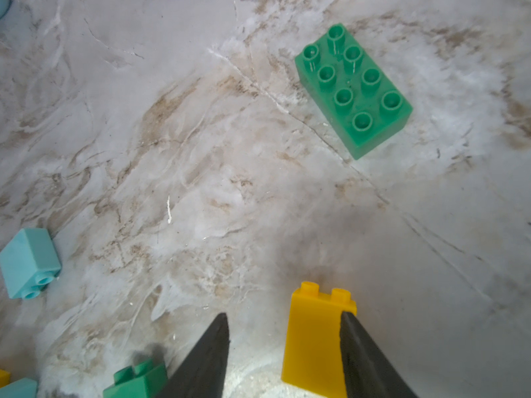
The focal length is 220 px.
Wiping the photo from its left edge toward its right edge, which gets reached sooner, the small light-blue brick at pixel (28, 259) or the yellow brick at pixel (313, 365)?

the small light-blue brick

Which way would a fan aimed from the yellow brick at pixel (313, 365) at the small light-blue brick at pixel (28, 259) push the air, right or left as seen by the camera?

left

Should the photographer's focus distance for the yellow brick at pixel (313, 365) be set farther or nearer compared with that for the small light-blue brick at pixel (28, 259)?

nearer

Would the yellow brick at pixel (313, 365) need a longer hook than the small light-blue brick at pixel (28, 259) to pull it in to the camera?

no

